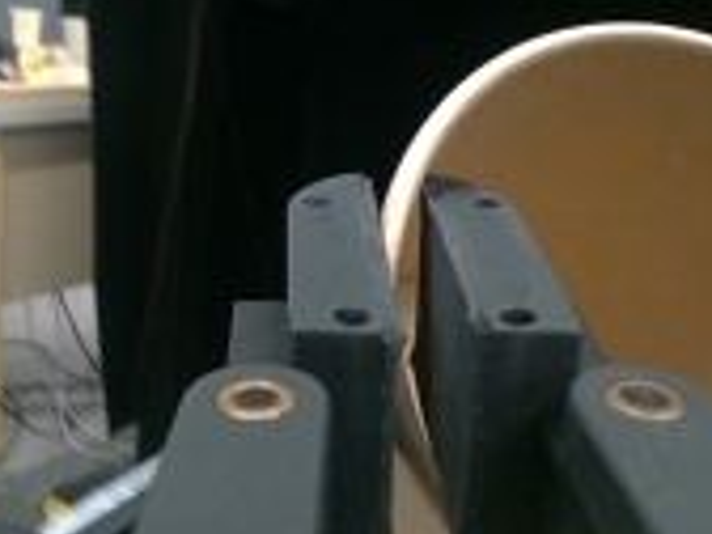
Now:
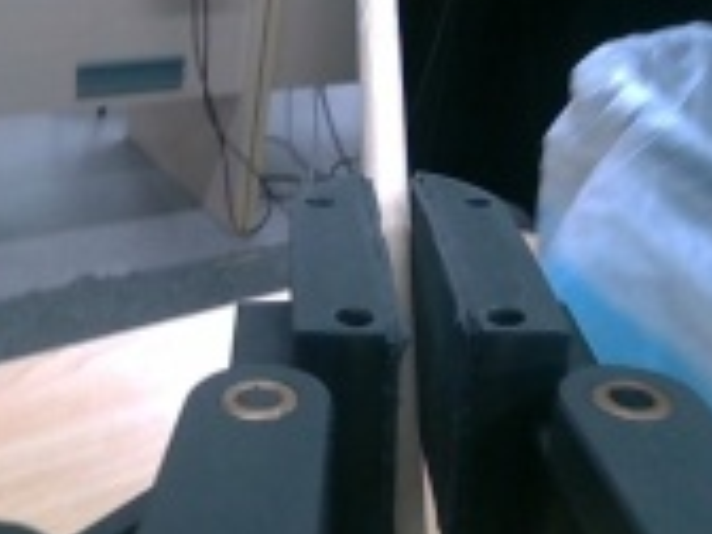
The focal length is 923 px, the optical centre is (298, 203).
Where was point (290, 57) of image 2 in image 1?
[18, 266]
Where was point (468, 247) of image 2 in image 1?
on the gripper
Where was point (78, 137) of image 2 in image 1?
out of view
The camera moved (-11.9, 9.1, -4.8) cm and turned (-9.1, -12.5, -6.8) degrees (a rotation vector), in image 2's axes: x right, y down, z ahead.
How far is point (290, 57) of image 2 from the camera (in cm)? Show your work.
Same point in image 1: (18, 266)
Lens distortion: small
Corrected for the turn = (18, 266) rotated by (9.1, 12.5, 6.8) degrees = (230, 99)
Parallax in x = 230 − 290 = -60 px
Pixels from centre = 230 − 298 = -68 px
Depth = (focal length × move right − pixels from centre × move ahead) / parallax = (923 × (-11.9) − (-68) × (-4.8)) / (-60) = (-10983.7 − 326.4) / (-60) = -11310.1 / (-60) = 188.5 cm
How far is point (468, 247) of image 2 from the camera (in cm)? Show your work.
Same point in image 1: it moves with the camera, so can't triangulate
Depth ≈ 9.2 cm
